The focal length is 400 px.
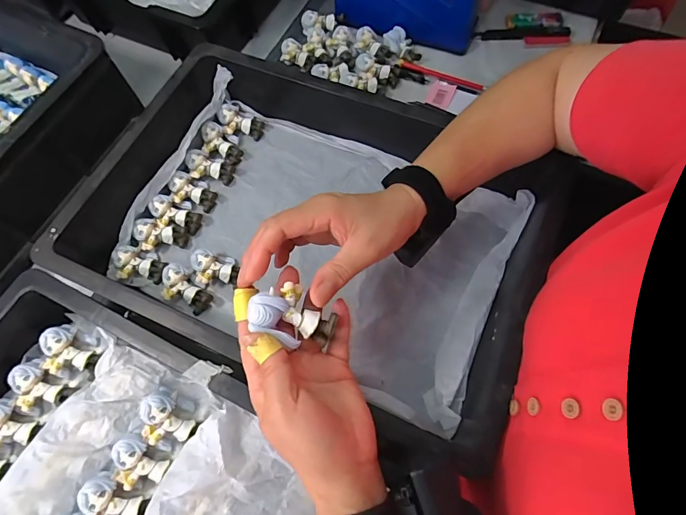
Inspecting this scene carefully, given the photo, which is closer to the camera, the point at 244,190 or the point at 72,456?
the point at 72,456

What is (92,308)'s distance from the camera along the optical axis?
350 millimetres

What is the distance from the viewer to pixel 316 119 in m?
0.478

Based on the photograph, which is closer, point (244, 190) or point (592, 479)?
point (592, 479)

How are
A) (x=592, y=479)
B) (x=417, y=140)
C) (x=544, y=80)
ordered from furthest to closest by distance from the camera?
(x=417, y=140) → (x=544, y=80) → (x=592, y=479)

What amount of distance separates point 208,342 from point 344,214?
0.525 feet

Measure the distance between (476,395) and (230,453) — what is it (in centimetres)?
21.6

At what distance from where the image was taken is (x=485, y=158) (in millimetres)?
336

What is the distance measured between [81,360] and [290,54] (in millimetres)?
452

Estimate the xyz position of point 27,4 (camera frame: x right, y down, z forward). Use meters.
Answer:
(-0.502, -0.402, 0.631)

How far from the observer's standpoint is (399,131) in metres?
0.439

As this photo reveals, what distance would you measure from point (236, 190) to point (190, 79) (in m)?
0.153

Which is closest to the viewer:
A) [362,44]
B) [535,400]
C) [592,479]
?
[592,479]

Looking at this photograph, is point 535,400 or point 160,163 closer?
point 535,400

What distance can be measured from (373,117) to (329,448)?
338mm

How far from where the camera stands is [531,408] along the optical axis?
265 mm

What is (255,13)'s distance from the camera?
564 millimetres

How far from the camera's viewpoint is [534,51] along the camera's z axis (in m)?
0.517

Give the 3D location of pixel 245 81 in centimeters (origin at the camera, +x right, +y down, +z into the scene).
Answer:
(-11.9, -21.5, 48.5)

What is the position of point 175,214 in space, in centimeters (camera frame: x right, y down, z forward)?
(-19.6, -5.1, 46.5)

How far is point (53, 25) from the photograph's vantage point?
453mm

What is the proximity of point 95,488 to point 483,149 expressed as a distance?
0.422 meters

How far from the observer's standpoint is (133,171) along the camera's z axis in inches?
18.25
